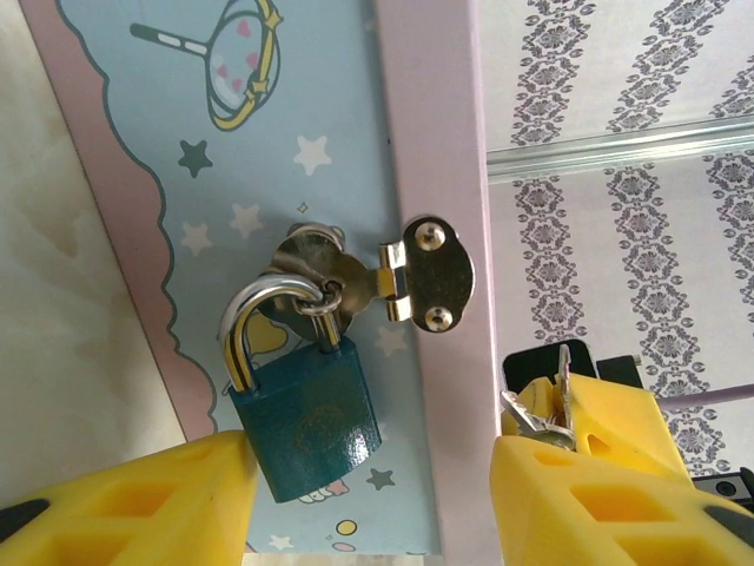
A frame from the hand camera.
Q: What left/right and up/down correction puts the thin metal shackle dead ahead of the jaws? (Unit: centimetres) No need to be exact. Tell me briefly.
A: Roughly 2 centimetres left and 4 centimetres up.
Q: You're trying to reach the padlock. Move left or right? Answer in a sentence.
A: It's left for the padlock.
